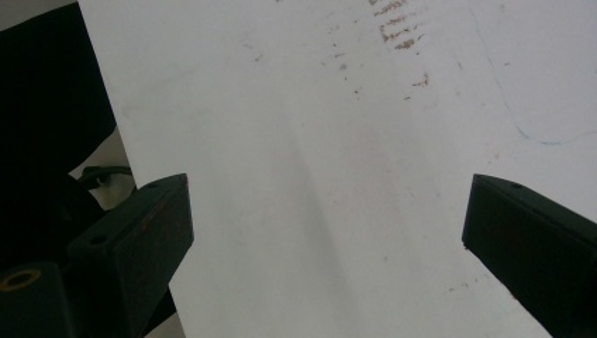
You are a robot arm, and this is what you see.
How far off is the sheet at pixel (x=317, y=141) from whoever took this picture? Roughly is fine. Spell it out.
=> Twenty-four centimetres
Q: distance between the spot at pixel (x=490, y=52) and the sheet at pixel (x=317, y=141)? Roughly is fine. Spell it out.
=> Sixteen centimetres
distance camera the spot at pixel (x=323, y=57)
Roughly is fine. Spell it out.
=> Twenty-five centimetres
